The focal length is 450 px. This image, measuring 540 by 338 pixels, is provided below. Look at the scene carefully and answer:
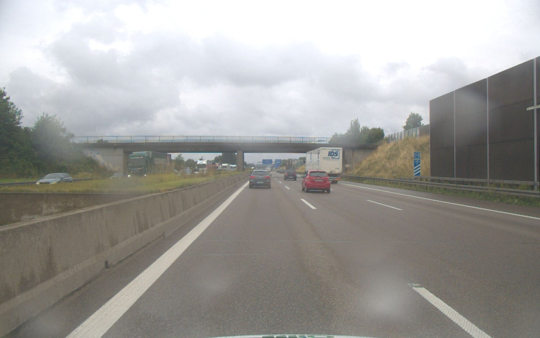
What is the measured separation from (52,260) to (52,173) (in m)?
73.7

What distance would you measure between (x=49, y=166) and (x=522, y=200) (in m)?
69.5

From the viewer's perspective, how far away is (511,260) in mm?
8060

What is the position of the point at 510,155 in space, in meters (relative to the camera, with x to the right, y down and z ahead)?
(13.60, -0.58, 26.12)

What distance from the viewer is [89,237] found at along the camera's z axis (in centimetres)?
596

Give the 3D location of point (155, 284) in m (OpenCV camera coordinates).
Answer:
(-1.62, 1.53, 6.19)

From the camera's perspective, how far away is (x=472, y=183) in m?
29.4

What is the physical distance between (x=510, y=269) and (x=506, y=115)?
71.8 ft

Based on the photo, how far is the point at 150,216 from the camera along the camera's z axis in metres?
9.06

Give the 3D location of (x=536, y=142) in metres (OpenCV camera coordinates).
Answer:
(13.75, -1.18, 23.85)

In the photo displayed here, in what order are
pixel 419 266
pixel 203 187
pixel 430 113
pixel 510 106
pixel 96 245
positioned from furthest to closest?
pixel 430 113 → pixel 510 106 → pixel 203 187 → pixel 419 266 → pixel 96 245

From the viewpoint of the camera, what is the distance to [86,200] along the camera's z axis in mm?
10286

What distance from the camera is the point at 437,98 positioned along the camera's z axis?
3696cm

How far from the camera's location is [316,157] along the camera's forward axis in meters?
55.3

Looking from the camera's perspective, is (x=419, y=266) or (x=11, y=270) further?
(x=419, y=266)

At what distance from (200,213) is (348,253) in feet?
26.2

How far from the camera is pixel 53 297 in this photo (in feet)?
15.3

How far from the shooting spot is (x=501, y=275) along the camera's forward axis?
22.7 ft

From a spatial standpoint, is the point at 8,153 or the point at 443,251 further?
the point at 8,153

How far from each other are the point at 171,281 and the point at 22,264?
231 cm

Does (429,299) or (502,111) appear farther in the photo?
(502,111)

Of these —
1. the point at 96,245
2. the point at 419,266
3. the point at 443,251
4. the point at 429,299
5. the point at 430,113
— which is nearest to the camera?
the point at 429,299

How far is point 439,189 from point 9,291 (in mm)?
33365
